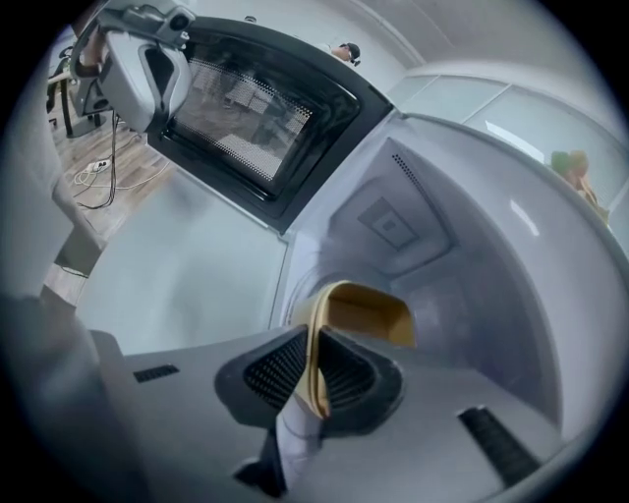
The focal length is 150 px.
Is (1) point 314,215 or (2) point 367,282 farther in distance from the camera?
(2) point 367,282

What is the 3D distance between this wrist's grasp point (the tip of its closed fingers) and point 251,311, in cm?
11.1

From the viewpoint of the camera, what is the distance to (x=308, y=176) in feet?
0.573

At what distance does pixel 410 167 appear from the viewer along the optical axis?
12.9 centimetres

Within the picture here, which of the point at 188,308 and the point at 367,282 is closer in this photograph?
the point at 188,308

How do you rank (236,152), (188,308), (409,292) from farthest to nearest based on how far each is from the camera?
(409,292) → (236,152) → (188,308)

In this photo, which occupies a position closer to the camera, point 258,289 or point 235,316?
point 235,316

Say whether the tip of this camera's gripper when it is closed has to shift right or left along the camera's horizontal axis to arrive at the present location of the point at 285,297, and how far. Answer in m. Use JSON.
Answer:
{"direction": "left", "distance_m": 0.029}

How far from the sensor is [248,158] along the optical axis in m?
0.184

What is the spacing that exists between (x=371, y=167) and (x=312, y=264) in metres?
0.152

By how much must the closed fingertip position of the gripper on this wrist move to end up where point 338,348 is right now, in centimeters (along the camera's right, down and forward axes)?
(2.1, 0.8, -2.4)

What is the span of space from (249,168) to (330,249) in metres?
0.184

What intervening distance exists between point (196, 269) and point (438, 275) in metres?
0.425

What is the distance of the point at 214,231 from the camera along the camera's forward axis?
0.657 ft

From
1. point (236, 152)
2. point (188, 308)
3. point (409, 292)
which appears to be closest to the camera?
point (188, 308)

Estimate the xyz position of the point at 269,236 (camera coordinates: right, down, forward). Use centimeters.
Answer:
(-8.3, -2.8, 25.9)

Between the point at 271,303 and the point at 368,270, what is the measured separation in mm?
197

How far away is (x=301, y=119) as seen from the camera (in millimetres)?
138

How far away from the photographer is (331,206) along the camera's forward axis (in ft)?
0.626

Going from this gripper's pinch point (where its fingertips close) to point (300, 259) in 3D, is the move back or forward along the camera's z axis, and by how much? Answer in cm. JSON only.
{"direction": "forward", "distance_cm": 10.6}

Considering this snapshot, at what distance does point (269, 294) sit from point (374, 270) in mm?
221

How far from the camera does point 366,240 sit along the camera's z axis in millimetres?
268

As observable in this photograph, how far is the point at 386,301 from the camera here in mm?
155

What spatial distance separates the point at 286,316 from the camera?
15.8 centimetres

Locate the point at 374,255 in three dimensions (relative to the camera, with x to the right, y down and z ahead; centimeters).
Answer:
(12.2, 0.9, 29.3)

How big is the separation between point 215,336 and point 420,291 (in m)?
0.373

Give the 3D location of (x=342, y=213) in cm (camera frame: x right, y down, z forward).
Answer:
(3.9, -5.6, 21.1)
